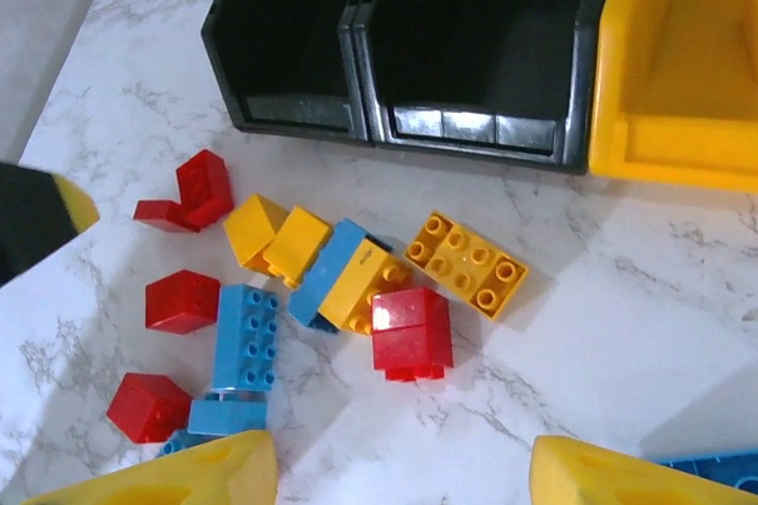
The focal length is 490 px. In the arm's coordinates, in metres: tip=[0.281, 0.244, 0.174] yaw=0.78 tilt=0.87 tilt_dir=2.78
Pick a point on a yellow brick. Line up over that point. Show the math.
Yellow brick: pixel (373, 271)
Going straight down, the gripper lands at: (557, 447)
Offset right in the image ≈ -0.080 m
Offset up in the image ≈ 0.087 m
Image right, in the arm's axes = (cos(yaw), sin(yaw)) = (cos(0.78), sin(0.78)) = (0.711, 0.703)
Image up, in the arm's axes = (-sin(yaw), cos(yaw)) = (-0.703, 0.711)
Move = offset right * image right + offset up * image up = -0.080 * (0.711, 0.703) + 0.087 * (-0.703, 0.711) = (-0.118, 0.006) m
Goal = tip + move = (0.281, 0.244) + (-0.118, 0.006) = (0.163, 0.250) m
Length of the move = sqrt((-0.118)^2 + 0.006^2) = 0.118 m
Lined up before moving (within 0.02 m)? 0.118 >= 0.02, so no
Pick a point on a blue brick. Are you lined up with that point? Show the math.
Blue brick: pixel (246, 313)
Going straight down, the gripper lands at: (557, 447)
Offset right in the image ≈ -0.170 m
Offset up in the image ≈ 0.075 m
Image right, in the arm's axes = (cos(yaw), sin(yaw)) = (cos(0.78), sin(0.78)) = (0.711, 0.703)
Image up, in the arm's axes = (-sin(yaw), cos(yaw)) = (-0.703, 0.711)
Move = offset right * image right + offset up * image up = -0.170 * (0.711, 0.703) + 0.075 * (-0.703, 0.711) = (-0.174, -0.066) m
Goal = tip + move = (0.281, 0.244) + (-0.174, -0.066) = (0.107, 0.178) m
Length of the move = sqrt((-0.174)^2 + (-0.066)^2) = 0.186 m
Lined up (within 0.02 m)? 0.186 >= 0.02, so no
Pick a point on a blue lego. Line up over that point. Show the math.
Blue lego: pixel (221, 414)
Going straight down, the gripper lands at: (557, 447)
Offset right in the image ≈ -0.180 m
Offset up in the image ≈ 0.017 m
Image right, in the arm's axes = (cos(yaw), sin(yaw)) = (cos(0.78), sin(0.78)) = (0.711, 0.703)
Image up, in the arm's axes = (-sin(yaw), cos(yaw)) = (-0.703, 0.711)
Move = offset right * image right + offset up * image up = -0.180 * (0.711, 0.703) + 0.017 * (-0.703, 0.711) = (-0.140, -0.114) m
Goal = tip + move = (0.281, 0.244) + (-0.140, -0.114) = (0.141, 0.130) m
Length of the move = sqrt((-0.140)^2 + (-0.114)^2) = 0.181 m
Lined up before moving (within 0.02 m)? 0.181 >= 0.02, so no
